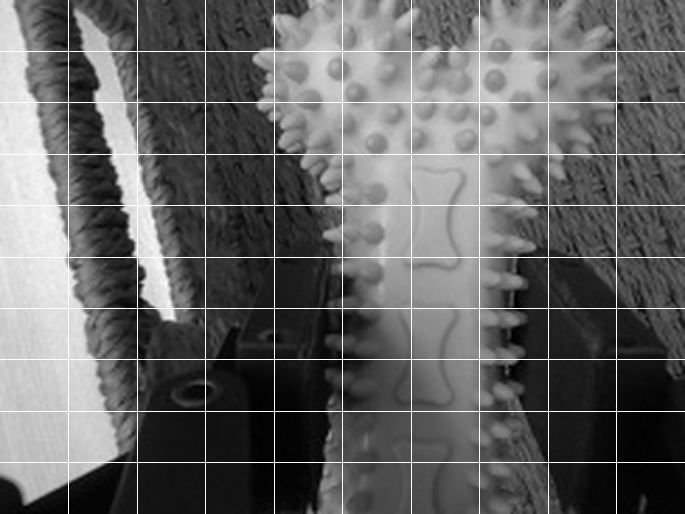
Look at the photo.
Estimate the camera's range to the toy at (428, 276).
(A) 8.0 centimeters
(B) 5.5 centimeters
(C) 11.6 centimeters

A

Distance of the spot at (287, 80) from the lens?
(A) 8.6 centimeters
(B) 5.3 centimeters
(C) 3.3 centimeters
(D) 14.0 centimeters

A

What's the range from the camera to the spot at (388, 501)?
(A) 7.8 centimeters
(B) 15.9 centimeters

A

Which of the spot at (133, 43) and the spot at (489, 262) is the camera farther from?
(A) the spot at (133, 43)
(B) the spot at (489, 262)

A

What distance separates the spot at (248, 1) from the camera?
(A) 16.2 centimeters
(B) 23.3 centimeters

B

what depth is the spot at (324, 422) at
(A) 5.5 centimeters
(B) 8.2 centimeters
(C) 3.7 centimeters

B

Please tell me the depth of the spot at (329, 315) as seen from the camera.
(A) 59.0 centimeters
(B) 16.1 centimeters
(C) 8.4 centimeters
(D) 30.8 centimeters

C

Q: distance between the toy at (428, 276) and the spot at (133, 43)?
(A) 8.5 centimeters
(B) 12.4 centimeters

B

